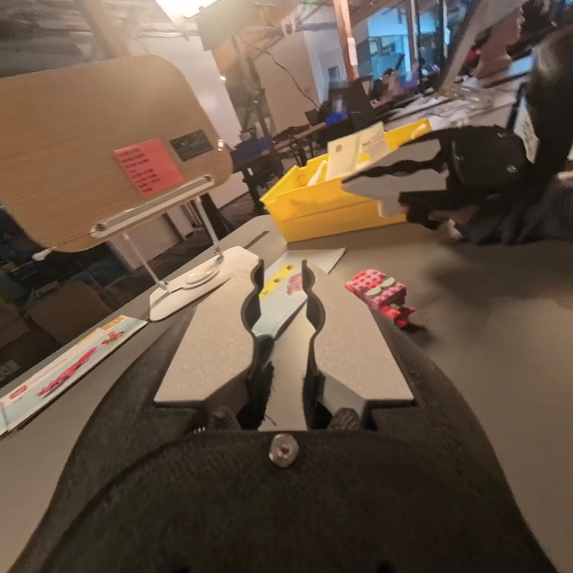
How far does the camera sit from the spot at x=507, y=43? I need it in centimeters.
About 132.7 cm
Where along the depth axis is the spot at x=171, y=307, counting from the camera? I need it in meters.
About 0.432 m
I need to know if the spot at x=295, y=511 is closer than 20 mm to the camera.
No
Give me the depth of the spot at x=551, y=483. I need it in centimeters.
About 11.7 cm
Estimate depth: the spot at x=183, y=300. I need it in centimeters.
About 44.0 cm
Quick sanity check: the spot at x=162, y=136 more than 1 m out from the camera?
No
